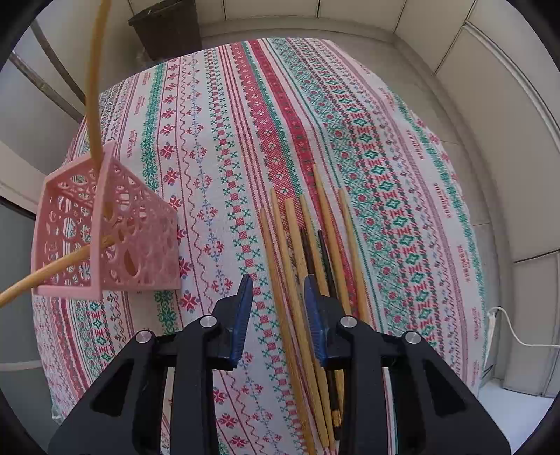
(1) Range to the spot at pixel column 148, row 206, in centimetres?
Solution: around 12 cm
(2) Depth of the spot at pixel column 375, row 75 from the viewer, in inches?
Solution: around 9 in
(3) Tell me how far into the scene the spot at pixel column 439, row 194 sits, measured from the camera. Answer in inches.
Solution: around 7 in
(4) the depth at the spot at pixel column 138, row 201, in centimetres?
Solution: around 11 cm
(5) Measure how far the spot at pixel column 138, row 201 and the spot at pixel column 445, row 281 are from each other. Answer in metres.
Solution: around 0.26 m
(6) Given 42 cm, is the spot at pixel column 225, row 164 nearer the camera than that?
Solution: yes
